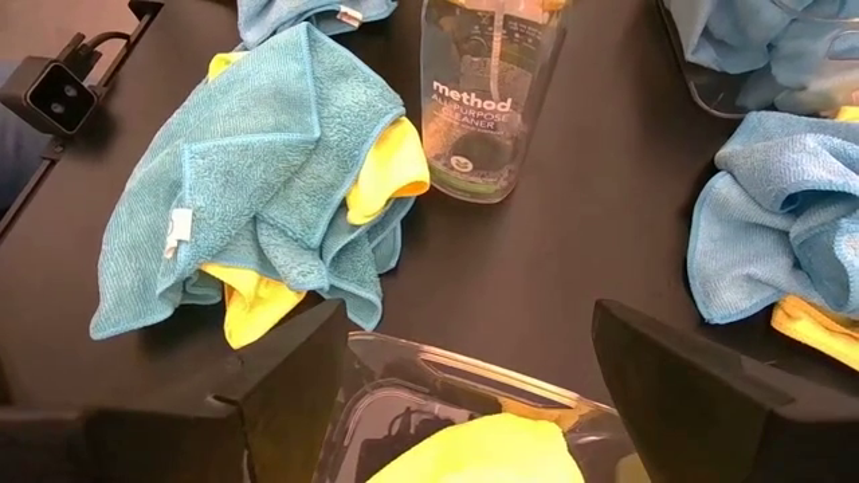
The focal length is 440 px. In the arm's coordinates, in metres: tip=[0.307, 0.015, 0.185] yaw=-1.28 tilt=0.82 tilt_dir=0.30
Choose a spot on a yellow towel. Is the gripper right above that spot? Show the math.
Yellow towel: pixel (490, 450)
Where the gripper would land: (452, 407)
Offset right in the picture ≈ 0.016 m
Offset up in the picture ≈ -0.027 m
Picture right, in the arm's axes = (cos(yaw), sin(yaw)) = (cos(-1.28), sin(-1.28)) = (0.287, -0.958)
Picture up, in the arm's axes = (-sin(yaw), cos(yaw)) = (0.958, 0.287)
Move = offset right · picture right + offset up · picture up = 0.016 · (0.287, -0.958) + (-0.027) · (0.958, 0.287) = (-0.021, -0.023) m
Target = tip + move = (0.307, 0.015) + (-0.021, -0.023) = (0.286, -0.008) m
Distance to move = √((-0.021)² + (-0.023)²) = 0.031 m
Lined up (within 0.02 m)? 0.031 ≥ 0.02, so no
